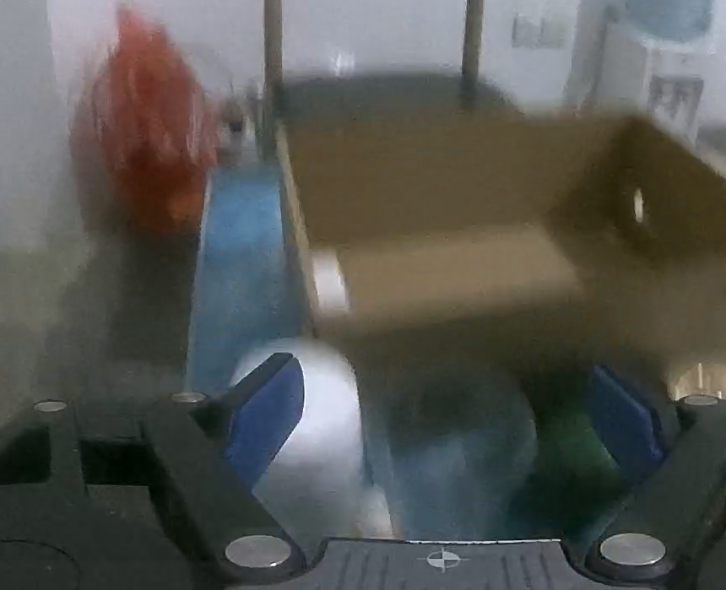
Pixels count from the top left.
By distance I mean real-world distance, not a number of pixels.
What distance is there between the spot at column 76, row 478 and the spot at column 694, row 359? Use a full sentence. The spot at column 76, row 478 and the spot at column 694, row 359 are 398 mm apart.
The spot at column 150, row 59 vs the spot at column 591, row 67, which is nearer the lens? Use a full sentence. For the spot at column 150, row 59 versus the spot at column 591, row 67, closer to the camera is the spot at column 150, row 59.
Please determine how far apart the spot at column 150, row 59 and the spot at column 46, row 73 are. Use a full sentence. A string stretched from the spot at column 150, row 59 to the spot at column 46, row 73 would measure 223 mm.
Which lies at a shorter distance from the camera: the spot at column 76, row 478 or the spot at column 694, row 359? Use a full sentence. Comparing the spot at column 76, row 478 and the spot at column 694, row 359, the smaller distance from the camera belongs to the spot at column 76, row 478.
